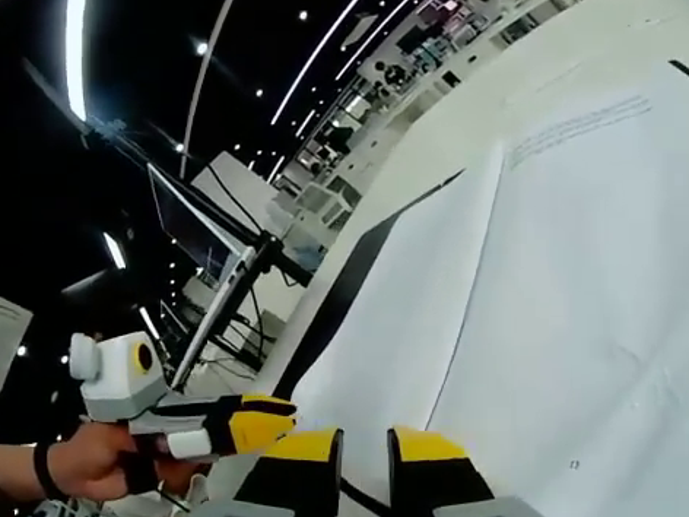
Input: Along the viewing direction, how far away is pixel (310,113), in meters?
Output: Around 5.45m
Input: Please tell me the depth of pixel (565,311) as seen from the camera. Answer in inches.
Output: Around 4in
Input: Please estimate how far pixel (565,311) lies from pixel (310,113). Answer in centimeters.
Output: Around 609cm
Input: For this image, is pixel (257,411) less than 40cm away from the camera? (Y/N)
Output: Y
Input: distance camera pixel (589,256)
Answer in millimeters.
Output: Around 104mm
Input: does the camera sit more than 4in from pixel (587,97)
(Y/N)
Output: Y
